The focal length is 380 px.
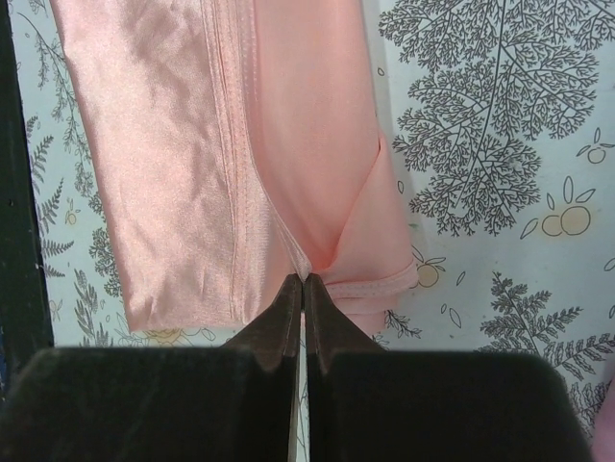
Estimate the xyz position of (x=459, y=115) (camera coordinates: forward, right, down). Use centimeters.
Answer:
(15.3, 6.2, -4.9)

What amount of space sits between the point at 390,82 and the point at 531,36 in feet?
0.177

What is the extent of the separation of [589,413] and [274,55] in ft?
0.661

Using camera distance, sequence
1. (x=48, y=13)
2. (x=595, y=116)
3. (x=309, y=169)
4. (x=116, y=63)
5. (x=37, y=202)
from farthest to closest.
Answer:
1. (x=37, y=202)
2. (x=48, y=13)
3. (x=116, y=63)
4. (x=309, y=169)
5. (x=595, y=116)

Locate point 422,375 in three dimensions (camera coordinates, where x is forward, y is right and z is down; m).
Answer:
(0.032, 0.010, 0.012)

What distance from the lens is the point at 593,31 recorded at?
0.133 m

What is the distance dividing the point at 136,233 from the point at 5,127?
149 mm

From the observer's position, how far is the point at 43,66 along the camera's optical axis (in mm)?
246

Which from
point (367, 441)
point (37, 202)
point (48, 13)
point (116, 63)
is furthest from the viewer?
point (37, 202)

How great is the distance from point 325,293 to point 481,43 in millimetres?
116

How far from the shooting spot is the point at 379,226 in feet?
0.538

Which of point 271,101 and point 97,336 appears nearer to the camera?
point 271,101

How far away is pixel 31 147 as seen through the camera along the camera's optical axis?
26.2 cm

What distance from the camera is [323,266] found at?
169 mm

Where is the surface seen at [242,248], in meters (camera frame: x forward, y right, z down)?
(0.196, -0.034, 0.007)

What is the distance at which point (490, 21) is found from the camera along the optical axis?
0.145 metres

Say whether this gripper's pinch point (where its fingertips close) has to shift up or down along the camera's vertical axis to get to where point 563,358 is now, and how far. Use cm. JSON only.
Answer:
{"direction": "down", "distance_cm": 3.1}

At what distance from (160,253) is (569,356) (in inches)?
8.15

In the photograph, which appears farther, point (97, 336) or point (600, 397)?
point (97, 336)

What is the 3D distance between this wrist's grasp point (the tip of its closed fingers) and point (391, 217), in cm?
4.9

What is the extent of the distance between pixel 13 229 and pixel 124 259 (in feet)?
0.402

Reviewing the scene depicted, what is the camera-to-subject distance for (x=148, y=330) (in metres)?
0.241

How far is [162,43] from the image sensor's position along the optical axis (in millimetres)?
198

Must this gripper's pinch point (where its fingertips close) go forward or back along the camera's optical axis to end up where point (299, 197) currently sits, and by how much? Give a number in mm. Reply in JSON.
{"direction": "forward", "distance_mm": 28}

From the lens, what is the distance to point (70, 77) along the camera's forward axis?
0.232m

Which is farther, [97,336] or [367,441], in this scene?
[97,336]

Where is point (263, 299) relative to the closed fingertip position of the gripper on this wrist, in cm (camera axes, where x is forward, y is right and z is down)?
(4.1, -2.1, 1.3)
